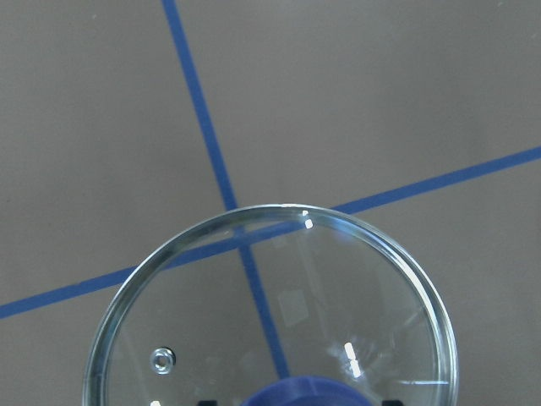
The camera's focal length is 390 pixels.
<question>the surface at (501,270) further than 10 cm from cam
Return JSON.</question>
<answer>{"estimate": true}</answer>
<question>Report the point-to-point distance between the surface at (419,375) and the surface at (501,270). Use cm. Return JSON.</question>
<answer>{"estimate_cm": 15.0}</answer>
<question>what's the gap in depth from the surface at (419,375) to the surface at (121,83)
Use cm. Return JSON.</question>
<answer>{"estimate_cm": 7.5}</answer>
<question>What depth would a depth sensor at the camera report for the surface at (489,160) in cm? Return JSON.</question>
<answer>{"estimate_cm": 32.9}</answer>
<question>camera to the surface at (29,70) distance pls
Use cm. Return JSON.</question>
<answer>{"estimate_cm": 30.5}</answer>
<question>Give an estimate of the distance between the surface at (78,282) and the surface at (121,83). Use cm. Return JSON.</question>
<answer>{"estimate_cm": 16.0}</answer>
<question>Can you tell if the surface at (411,210) is more than 43 cm away from the camera? Return JSON.</question>
<answer>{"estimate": false}</answer>
